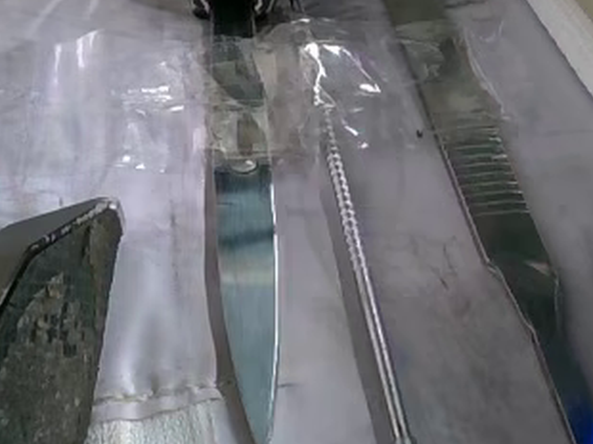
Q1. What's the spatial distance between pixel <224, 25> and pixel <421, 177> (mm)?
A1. 49 millimetres

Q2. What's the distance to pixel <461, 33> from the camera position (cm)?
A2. Depth: 14.1 centimetres.

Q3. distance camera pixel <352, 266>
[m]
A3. Looks like 0.107 metres.

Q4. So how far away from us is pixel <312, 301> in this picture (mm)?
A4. I'd say 104 millimetres.

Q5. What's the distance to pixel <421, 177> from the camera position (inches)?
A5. About 4.7 inches from the camera.

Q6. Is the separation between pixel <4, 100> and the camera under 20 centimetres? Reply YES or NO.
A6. YES

